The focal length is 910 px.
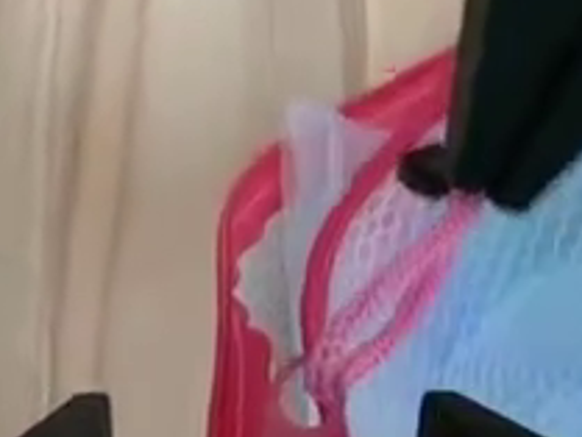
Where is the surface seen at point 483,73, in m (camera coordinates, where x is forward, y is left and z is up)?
(0.110, -0.022, 0.017)

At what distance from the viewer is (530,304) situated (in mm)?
251

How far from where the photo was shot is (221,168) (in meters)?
0.25

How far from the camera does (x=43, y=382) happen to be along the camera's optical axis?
222mm

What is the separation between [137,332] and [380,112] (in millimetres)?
89

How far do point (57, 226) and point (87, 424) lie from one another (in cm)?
14.7

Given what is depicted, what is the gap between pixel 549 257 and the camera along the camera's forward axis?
255 mm

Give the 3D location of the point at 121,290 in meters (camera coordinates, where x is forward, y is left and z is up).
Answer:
(0.233, 0.045, -0.019)

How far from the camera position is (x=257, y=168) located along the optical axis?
24.5cm

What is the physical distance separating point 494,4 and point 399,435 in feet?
0.50

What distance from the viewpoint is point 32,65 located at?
239 mm

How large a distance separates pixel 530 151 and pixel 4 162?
0.517 ft

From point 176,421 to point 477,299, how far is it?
87mm

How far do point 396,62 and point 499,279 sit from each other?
0.228 feet

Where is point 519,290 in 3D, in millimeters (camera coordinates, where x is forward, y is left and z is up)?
(252, -61, -20)

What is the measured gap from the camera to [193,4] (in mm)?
256

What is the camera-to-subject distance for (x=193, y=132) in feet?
0.81

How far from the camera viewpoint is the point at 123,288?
0.23 m
